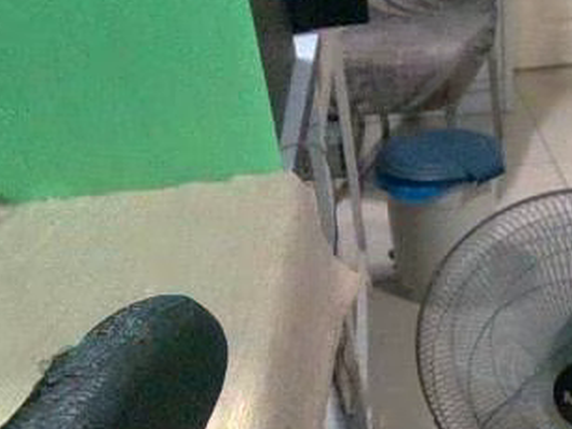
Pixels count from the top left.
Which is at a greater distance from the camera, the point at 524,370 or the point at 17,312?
point at 524,370

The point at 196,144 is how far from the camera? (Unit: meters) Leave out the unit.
0.482

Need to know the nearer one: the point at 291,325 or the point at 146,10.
point at 291,325

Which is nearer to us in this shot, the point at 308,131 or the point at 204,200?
point at 204,200

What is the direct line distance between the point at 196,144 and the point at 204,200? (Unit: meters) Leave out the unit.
0.036

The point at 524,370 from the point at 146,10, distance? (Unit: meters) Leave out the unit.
0.586

